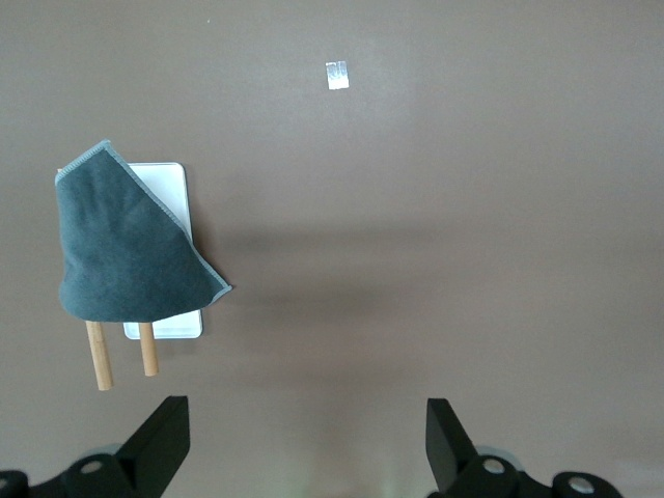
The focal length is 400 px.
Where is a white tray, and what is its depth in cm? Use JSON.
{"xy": [164, 178], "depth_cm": 51.5}
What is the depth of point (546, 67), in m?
0.49
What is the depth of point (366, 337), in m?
0.58
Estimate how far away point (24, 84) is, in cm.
48.8
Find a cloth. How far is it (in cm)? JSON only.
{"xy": [135, 267], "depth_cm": 42.7}
